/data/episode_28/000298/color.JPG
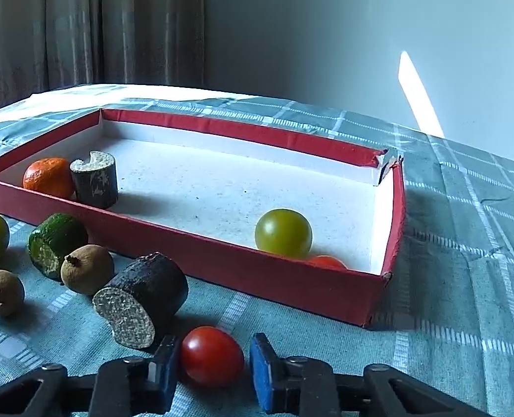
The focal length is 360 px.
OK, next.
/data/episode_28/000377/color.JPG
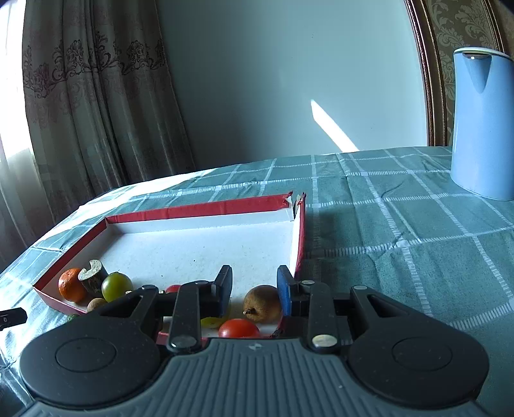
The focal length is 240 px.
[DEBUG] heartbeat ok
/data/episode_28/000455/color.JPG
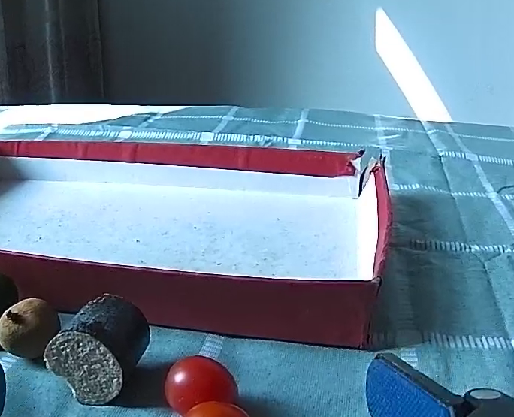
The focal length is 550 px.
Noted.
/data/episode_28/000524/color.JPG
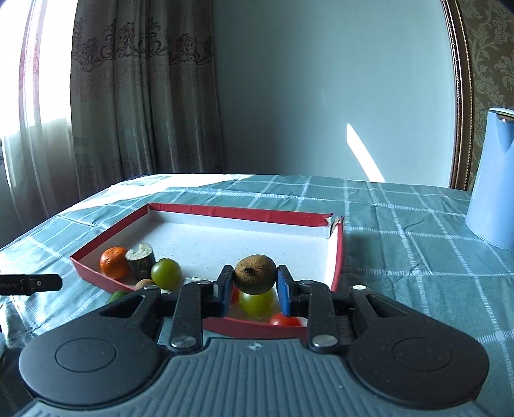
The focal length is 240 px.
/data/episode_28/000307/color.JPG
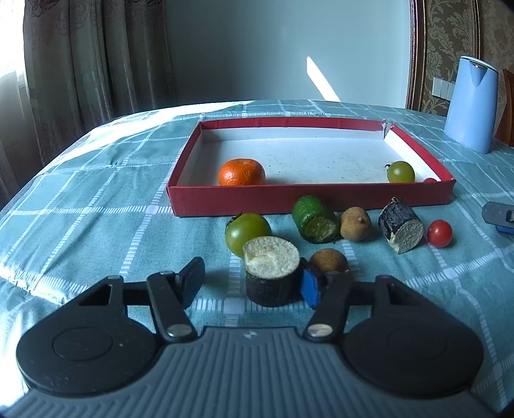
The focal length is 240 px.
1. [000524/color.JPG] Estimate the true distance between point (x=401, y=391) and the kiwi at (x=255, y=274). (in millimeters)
around 91 millimetres
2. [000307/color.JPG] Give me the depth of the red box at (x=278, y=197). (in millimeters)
around 201 millimetres
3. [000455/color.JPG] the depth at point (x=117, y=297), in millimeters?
around 233 millimetres
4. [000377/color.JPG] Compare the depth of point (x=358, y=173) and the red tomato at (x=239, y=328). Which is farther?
point (x=358, y=173)
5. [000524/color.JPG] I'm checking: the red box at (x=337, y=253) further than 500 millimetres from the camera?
nope
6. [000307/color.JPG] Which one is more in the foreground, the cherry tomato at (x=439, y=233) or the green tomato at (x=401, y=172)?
the cherry tomato
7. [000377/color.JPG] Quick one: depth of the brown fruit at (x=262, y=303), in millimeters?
around 150 millimetres
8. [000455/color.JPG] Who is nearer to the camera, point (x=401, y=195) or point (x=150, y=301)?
point (x=150, y=301)
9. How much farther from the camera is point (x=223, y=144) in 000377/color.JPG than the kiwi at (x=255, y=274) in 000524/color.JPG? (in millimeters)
1098 millimetres
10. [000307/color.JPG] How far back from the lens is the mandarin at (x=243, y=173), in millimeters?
around 216 millimetres
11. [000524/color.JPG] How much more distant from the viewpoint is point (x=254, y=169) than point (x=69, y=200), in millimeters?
around 545 millimetres
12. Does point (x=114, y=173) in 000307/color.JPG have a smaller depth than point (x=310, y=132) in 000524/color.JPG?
yep
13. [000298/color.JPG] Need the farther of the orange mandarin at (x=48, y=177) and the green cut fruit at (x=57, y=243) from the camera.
the orange mandarin
